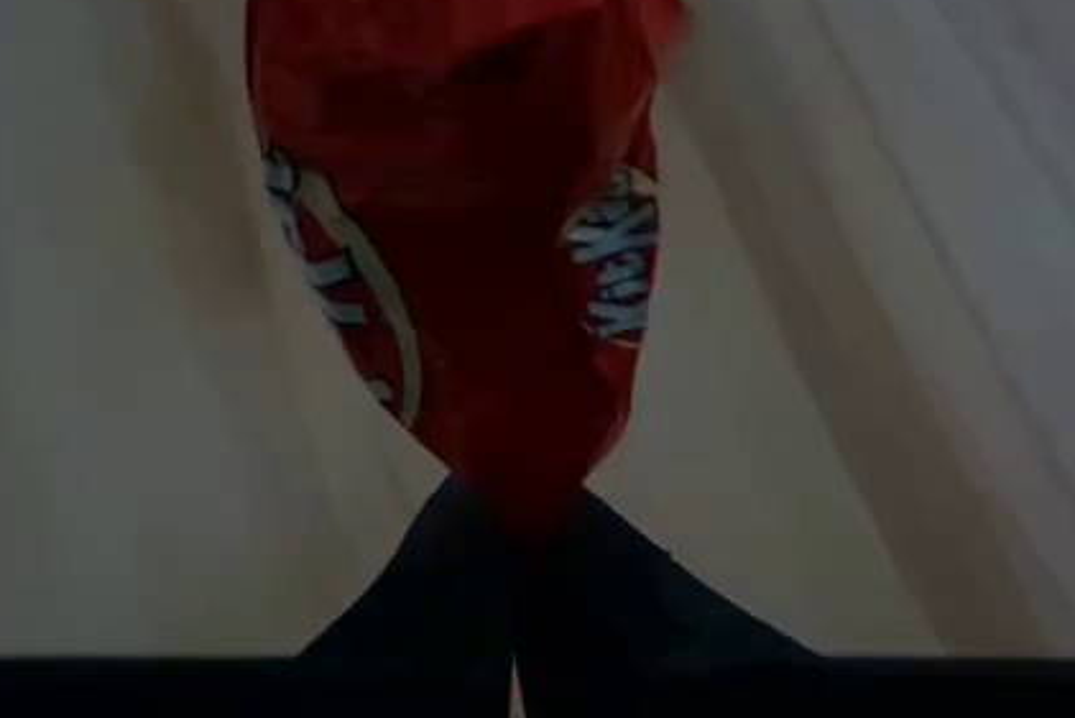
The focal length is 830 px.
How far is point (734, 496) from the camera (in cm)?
18.1
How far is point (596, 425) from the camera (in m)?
0.08
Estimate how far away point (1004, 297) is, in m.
0.20
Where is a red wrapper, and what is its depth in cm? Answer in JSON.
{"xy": [466, 16], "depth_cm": 6.2}
